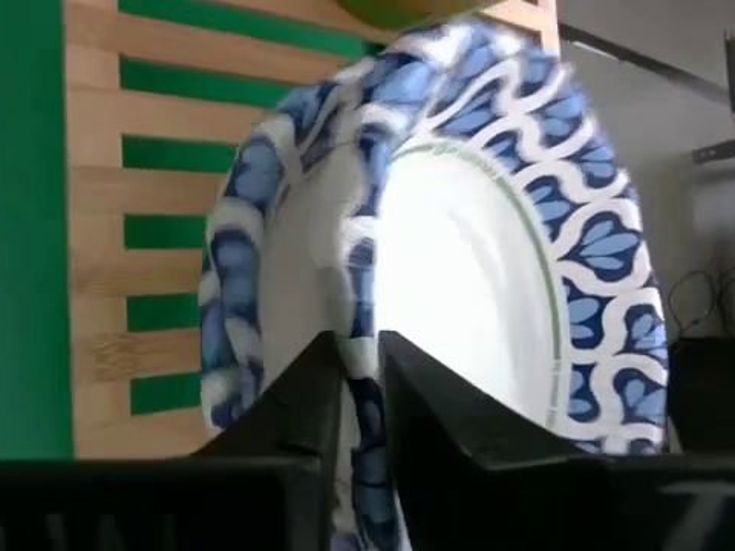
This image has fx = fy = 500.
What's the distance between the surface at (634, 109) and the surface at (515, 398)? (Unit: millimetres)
About 2599mm, straight-line.
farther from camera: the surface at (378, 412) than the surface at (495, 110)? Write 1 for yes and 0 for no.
0
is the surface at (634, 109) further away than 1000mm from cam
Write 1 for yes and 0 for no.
1
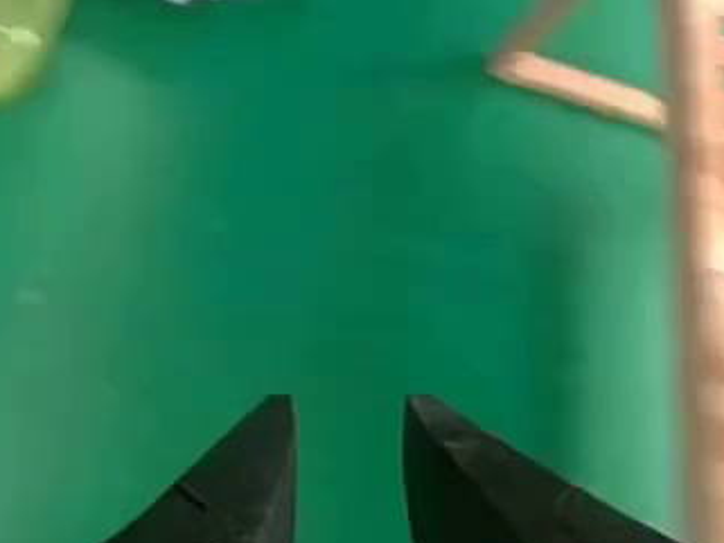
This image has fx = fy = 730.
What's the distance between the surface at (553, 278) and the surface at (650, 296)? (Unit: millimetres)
About 72mm, straight-line.
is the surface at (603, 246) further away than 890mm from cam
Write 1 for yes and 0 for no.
0
